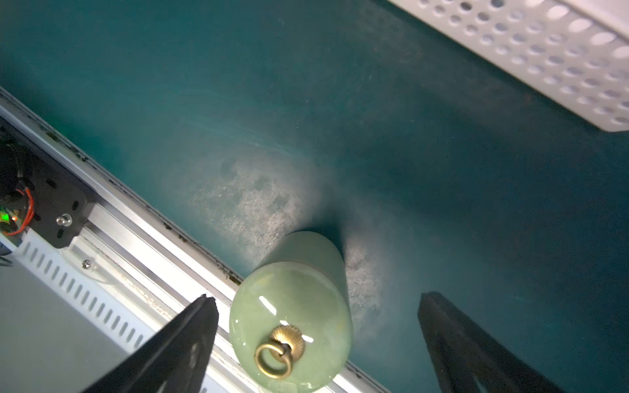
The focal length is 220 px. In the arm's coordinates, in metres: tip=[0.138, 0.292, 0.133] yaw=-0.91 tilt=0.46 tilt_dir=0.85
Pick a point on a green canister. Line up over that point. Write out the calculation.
Green canister: pixel (292, 306)
Where the gripper would land: (329, 271)
Error right in the picture ≈ -0.021 m
Error up in the picture ≈ -0.014 m
Picture right, in the arm's axes = (cos(yaw), sin(yaw)) = (cos(-0.91), sin(-0.91)) = (0.614, -0.790)
Picture up, in the arm's axes = (-sin(yaw), cos(yaw)) = (0.790, 0.614)
Move = error right × picture right + error up × picture up = -0.021 × (0.614, -0.790) + (-0.014) × (0.790, 0.614) = (-0.024, 0.008) m
Target = tip + move = (0.138, 0.292) + (-0.024, 0.008) = (0.114, 0.300) m
Distance to move = √((-0.024)² + 0.008²) = 0.025 m
Lined up already (within 0.02 m)? 0.025 ≥ 0.02, so no
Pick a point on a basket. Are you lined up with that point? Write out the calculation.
Basket: pixel (544, 51)
Where the gripper would land: (329, 271)
Error right in the picture ≈ 0.159 m
Error up in the picture ≈ 0.145 m
Picture right, in the arm's axes = (cos(yaw), sin(yaw)) = (cos(-0.91), sin(-0.91)) = (0.614, -0.790)
Picture up, in the arm's axes = (-sin(yaw), cos(yaw)) = (0.790, 0.614)
Move = error right × picture right + error up × picture up = 0.159 × (0.614, -0.790) + 0.145 × (0.790, 0.614) = (0.212, -0.037) m
Target = tip + move = (0.138, 0.292) + (0.212, -0.037) = (0.350, 0.255) m
Distance to move = √(0.212² + (-0.037)²) = 0.215 m
Lined up (within 0.02 m)? 0.215 ≥ 0.02, so no
